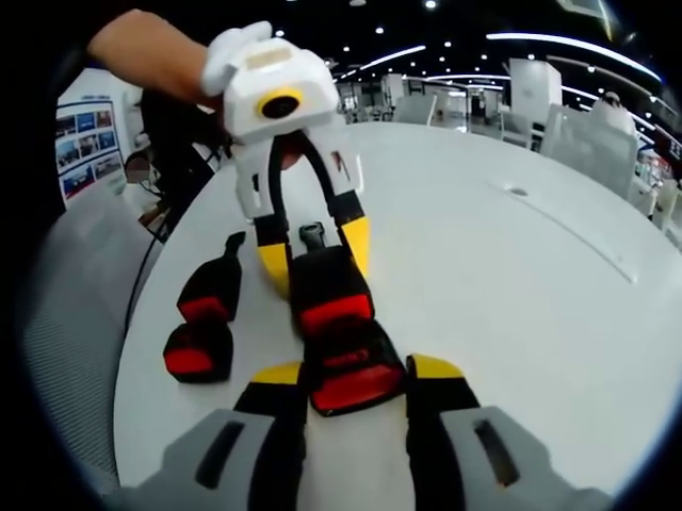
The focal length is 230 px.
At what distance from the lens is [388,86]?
4747mm

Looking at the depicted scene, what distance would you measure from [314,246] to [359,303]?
0.11 meters

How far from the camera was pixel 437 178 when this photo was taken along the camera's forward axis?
0.36m

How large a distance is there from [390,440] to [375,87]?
22.702ft

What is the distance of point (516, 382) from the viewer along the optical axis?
0.10m

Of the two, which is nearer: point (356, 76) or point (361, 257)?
point (361, 257)

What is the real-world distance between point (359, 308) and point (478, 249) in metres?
0.14

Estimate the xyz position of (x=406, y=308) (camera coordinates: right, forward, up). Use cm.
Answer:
(4.2, 15.8, -3.4)

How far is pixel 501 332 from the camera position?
125mm

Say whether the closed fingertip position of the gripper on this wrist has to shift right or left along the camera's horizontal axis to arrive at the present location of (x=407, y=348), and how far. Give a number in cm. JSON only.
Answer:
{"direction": "right", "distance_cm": 3.3}

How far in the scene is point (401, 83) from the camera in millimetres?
4679

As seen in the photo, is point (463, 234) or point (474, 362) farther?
point (463, 234)

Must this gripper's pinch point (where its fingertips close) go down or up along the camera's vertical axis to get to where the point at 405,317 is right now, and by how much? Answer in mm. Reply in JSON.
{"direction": "up", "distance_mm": 23}

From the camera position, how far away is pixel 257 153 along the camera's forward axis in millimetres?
133

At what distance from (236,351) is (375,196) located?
267 mm

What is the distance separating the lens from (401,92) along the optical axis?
4.82 meters

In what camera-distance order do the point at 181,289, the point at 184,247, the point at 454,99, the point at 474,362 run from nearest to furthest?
the point at 474,362, the point at 181,289, the point at 184,247, the point at 454,99

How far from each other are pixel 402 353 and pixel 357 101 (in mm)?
6745

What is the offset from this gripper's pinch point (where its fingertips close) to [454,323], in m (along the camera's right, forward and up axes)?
(0.070, 0.015, 0.019)

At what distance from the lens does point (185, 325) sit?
131 millimetres

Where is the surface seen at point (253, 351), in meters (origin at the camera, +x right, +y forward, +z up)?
(-0.068, 0.142, -0.064)

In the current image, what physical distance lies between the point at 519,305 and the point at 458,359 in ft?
0.24

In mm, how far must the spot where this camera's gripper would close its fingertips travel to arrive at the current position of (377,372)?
32

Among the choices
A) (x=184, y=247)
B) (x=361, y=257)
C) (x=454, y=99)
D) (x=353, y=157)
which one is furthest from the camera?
(x=454, y=99)

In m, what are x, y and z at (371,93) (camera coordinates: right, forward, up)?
(0.639, 4.962, 4.696)

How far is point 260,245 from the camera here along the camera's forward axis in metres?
0.16

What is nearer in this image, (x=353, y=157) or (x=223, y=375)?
(x=223, y=375)
